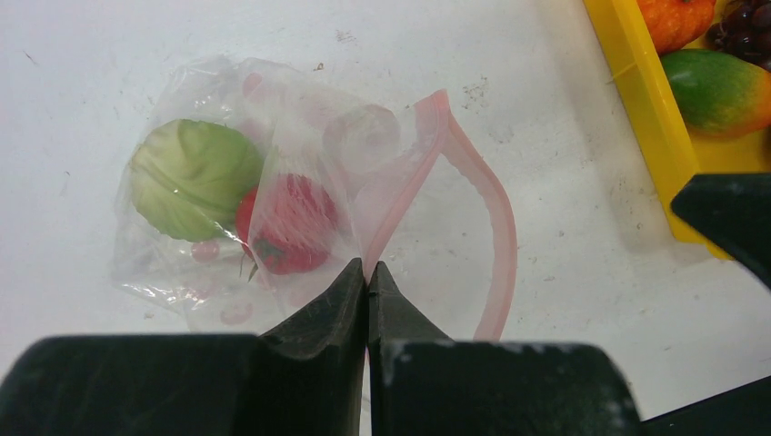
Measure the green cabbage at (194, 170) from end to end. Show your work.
Physical span ≈ 9.2 cm
Edge pixels: (159, 230), (221, 126)
Apparent span = √((221 − 159)² + (230 − 126)²) = 121 px
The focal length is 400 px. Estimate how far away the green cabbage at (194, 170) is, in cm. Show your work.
Distance = focal length × physical span / apparent span = 400 × 9.2 / 121 = 30.4 cm
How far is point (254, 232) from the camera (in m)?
0.29
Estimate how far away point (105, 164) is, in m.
0.37
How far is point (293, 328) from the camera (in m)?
0.08
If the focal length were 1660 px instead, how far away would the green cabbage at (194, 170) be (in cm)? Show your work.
Distance = focal length × physical span / apparent span = 1660 × 9.2 / 121 = 126.2 cm
